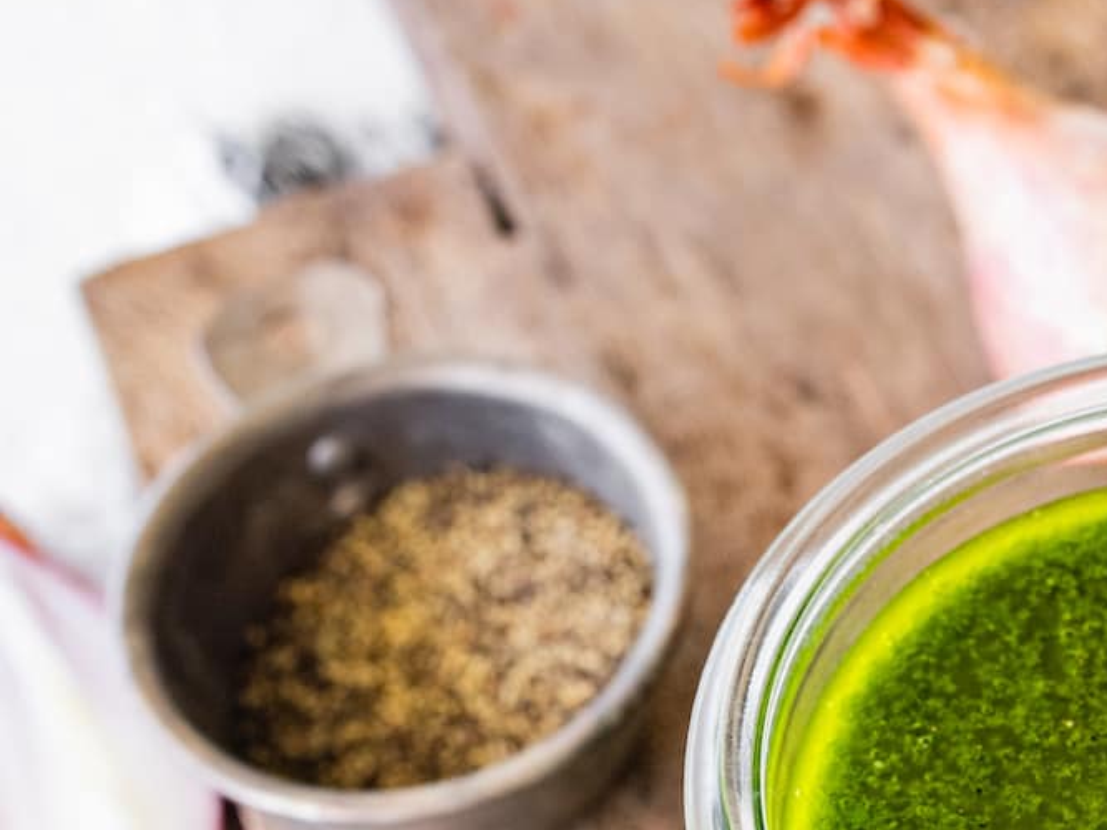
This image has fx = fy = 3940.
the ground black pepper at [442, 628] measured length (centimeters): 5.3
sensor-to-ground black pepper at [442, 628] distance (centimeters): 47.1
